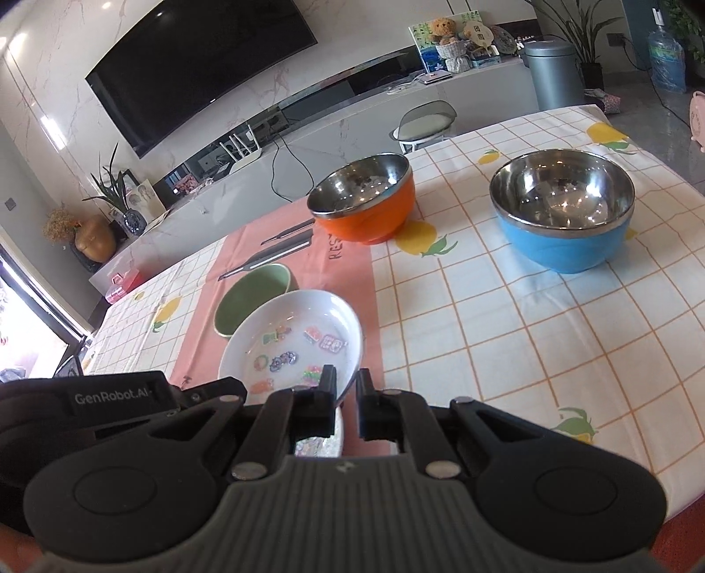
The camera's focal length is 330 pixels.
**I want to know how far the blue steel-lined bowl at pixel column 564, row 212 is from the spot at pixel column 566, row 341. Answer in meters. A rough figure will do. It may not be in the frame, in which case answer null.**
0.11 meters.

**What is the distance between the camera and the spot at pixel column 394, row 127? Answer in meters. A rough figure will do.**
1.34 meters.

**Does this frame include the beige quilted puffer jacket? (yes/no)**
No.

**Tell me which of the spot at pixel column 129, row 308 and the white plate at pixel column 295, row 340 is more distant from the lens. It may not be in the frame, in which case answer null.**
The spot at pixel column 129, row 308.

**Is a checked tablecloth visible? (yes/no)**
Yes.

